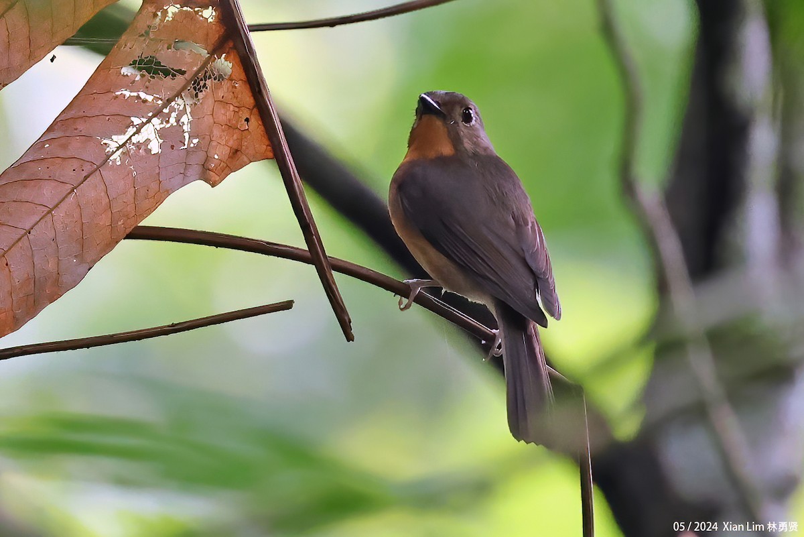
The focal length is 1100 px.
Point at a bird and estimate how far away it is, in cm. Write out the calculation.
Pixel: (478, 243)
Endpoints: (422, 93), (538, 443)
Apparent size = √((538 − 422)² + (443 − 93)²) = 369 px
Actual size ≈ 14.0 cm
Distance from the camera = focal length × actual size / apparent size = 1100 × 14.0 / 369 = 41.7 cm
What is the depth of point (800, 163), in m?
0.53
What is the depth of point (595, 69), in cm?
51.8
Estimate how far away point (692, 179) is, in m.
0.51
